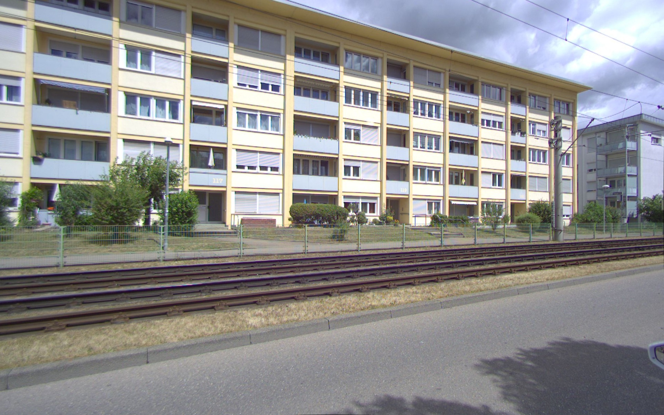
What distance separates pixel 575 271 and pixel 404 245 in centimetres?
791

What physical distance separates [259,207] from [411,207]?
12464mm

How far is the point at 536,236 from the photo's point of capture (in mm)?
21214

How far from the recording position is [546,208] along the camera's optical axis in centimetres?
2711

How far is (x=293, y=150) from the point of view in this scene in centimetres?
2346

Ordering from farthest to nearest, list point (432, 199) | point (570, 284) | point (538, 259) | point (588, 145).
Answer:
point (588, 145), point (432, 199), point (538, 259), point (570, 284)

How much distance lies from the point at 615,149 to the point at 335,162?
43306 millimetres

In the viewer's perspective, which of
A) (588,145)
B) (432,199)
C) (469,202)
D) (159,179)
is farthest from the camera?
(588,145)

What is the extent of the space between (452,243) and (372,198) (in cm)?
996

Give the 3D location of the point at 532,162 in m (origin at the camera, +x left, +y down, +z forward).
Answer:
(-19.77, -4.58, 33.95)

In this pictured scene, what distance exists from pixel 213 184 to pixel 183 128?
3658 millimetres

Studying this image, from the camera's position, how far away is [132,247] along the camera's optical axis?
12.9 m

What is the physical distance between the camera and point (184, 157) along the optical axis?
20527 millimetres

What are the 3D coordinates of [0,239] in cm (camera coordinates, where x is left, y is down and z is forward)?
(1225, 104, 1250)

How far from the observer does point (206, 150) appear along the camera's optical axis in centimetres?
2236

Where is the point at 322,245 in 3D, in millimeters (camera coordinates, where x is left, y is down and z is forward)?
(529, 1504, 14891)

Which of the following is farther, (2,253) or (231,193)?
(231,193)

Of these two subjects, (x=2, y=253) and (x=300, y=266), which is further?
(x=2, y=253)

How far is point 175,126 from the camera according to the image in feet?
67.4

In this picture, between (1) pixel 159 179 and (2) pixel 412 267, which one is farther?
(1) pixel 159 179

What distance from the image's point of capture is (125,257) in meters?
10.3

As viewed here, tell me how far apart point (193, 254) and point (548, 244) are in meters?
18.3

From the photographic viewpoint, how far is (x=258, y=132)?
74.1ft
